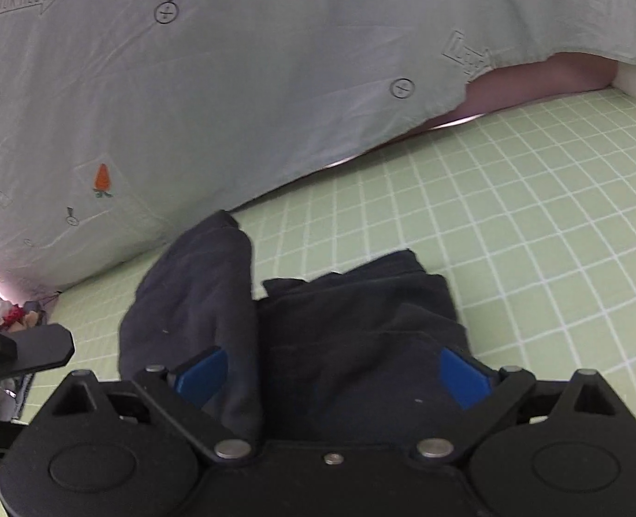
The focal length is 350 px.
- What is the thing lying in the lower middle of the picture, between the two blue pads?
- It is a dark piece of fabric, which looks like a folded garment.
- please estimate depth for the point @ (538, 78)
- about 39.9 centimeters
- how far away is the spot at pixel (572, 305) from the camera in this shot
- about 21.3 centimeters
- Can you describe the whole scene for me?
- A black gripper with blue pads is reaching toward a bundle of dark cloth on a pale green surface with a white grid pattern. Behind it hangs a light grey fabric printed with small designs, including an orange carrot. A bit of pinkish material shows beneath the fabric at the upper right.
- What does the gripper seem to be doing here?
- It seems to be handling a piece of clothing, perhaps to fold it or pick it up.
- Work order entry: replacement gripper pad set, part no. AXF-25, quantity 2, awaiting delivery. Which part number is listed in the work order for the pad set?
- The part number listed is AXF-25.
